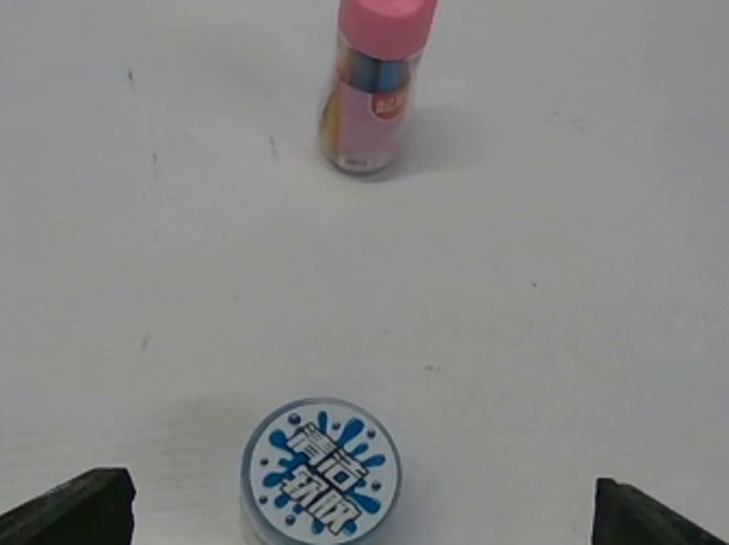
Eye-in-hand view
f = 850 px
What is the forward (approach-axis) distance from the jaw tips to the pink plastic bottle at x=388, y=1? 274 mm
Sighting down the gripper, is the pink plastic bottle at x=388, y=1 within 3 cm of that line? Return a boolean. false
